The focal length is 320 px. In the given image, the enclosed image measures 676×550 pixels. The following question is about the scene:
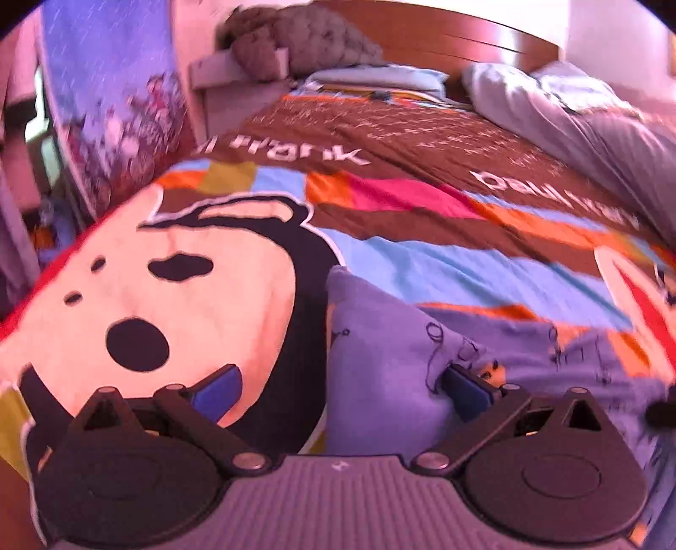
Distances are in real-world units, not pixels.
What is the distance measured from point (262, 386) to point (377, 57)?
1601mm

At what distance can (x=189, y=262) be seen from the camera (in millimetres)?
197

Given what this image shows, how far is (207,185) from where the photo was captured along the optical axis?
0.309 metres

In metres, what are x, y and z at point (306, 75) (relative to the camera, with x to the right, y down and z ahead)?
(-0.150, -0.919, 1.075)

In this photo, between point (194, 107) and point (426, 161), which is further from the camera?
point (194, 107)

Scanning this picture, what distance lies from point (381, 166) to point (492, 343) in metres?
0.312

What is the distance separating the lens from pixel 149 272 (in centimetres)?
18.1

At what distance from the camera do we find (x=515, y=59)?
46.09 inches

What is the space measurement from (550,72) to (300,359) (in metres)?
1.723

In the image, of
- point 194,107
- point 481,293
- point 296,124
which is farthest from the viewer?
point 194,107

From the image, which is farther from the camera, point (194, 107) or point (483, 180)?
point (194, 107)

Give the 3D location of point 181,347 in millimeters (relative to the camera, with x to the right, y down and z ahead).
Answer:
(-85, 27, 147)

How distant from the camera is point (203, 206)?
0.267 metres

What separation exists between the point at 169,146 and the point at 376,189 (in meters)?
0.821

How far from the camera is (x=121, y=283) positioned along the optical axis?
0.553 ft

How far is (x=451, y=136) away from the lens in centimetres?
62.8

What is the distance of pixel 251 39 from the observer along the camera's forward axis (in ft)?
2.900

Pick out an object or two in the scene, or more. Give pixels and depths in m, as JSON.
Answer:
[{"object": "colourful bedspread", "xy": [402, 254], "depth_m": 0.240}]
